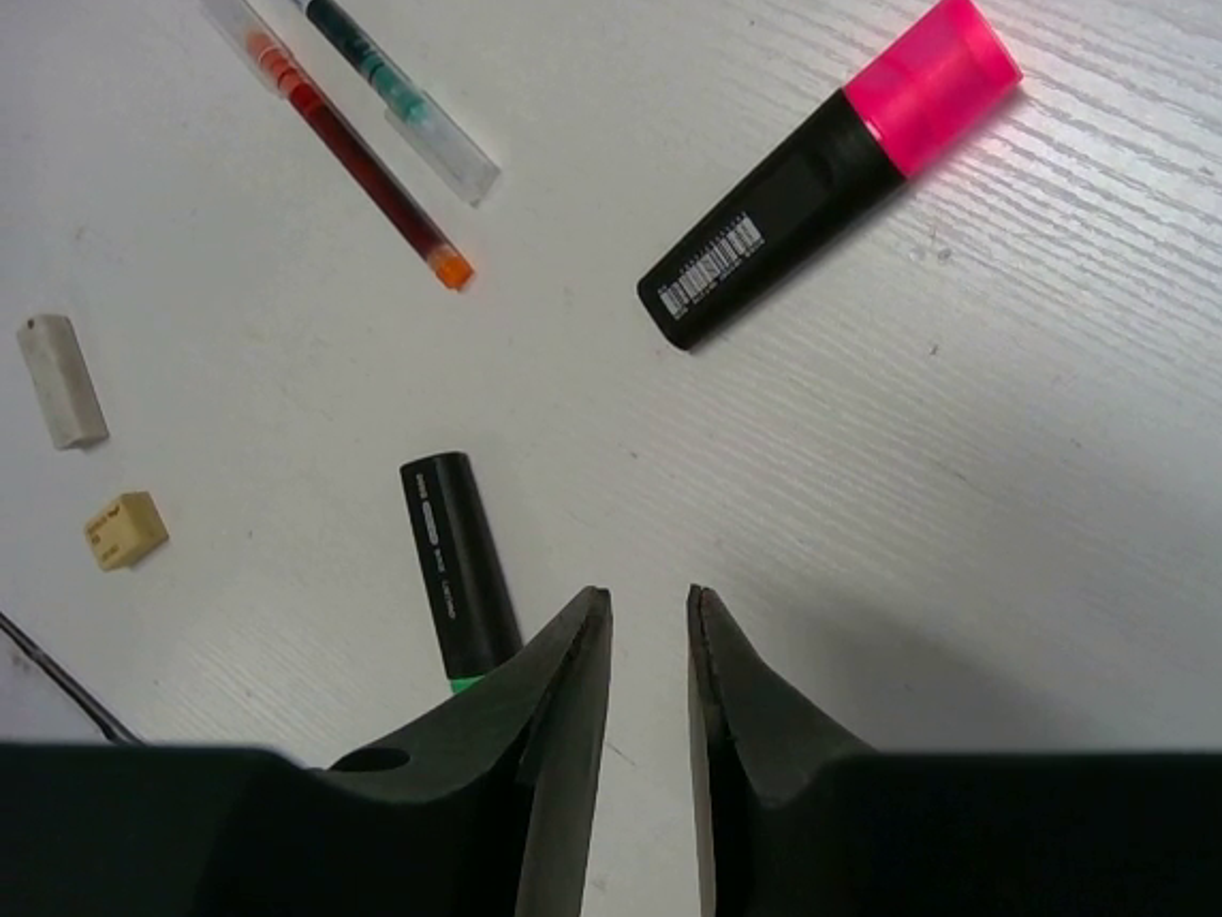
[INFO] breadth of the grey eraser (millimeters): 23
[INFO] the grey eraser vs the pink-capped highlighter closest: pink-capped highlighter
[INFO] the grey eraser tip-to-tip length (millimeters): 56
